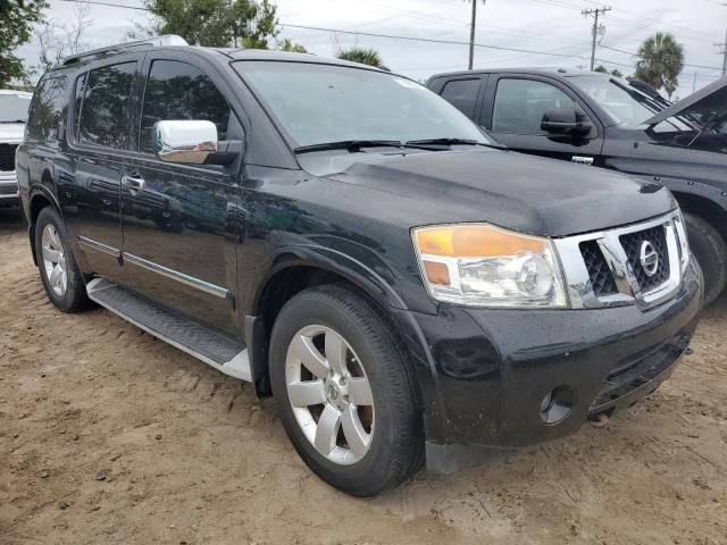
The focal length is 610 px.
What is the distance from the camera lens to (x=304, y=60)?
3242mm

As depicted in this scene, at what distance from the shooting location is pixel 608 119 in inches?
190

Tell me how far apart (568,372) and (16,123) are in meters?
9.53

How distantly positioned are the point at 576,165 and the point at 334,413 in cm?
155

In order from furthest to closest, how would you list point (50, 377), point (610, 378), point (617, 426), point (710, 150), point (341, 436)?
point (710, 150), point (50, 377), point (617, 426), point (341, 436), point (610, 378)

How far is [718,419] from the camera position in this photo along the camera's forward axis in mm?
3008

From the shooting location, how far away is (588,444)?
2746 mm

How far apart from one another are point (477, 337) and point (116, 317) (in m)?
3.47

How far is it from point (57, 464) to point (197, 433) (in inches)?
23.6

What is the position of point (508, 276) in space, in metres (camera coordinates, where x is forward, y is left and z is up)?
(1.93, -0.46, -0.01)

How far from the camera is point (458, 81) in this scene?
5.95 meters

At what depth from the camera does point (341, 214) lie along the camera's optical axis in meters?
2.19

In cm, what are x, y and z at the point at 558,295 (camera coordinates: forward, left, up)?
(193, -62, -7)

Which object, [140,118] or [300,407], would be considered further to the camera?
[140,118]

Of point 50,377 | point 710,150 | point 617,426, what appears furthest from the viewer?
point 710,150

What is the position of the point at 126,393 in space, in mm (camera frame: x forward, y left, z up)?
(3332, 1296, -662)

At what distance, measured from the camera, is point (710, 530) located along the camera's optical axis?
2.19 meters

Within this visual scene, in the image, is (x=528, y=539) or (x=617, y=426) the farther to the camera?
(x=617, y=426)

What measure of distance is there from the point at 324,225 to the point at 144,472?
4.36 feet

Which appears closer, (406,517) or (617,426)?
(406,517)

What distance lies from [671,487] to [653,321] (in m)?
0.80

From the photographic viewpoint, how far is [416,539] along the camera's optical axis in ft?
7.06

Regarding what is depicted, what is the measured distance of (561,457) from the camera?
2.65 metres
